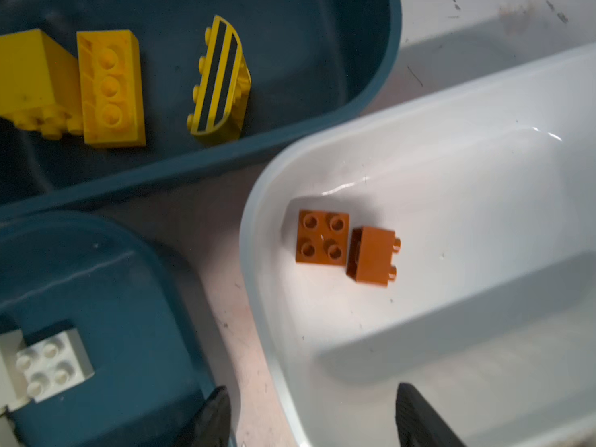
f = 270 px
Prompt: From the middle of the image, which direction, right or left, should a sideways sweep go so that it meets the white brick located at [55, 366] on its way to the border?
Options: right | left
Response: left

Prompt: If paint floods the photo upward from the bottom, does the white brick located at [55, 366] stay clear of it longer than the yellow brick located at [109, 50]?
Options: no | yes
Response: no

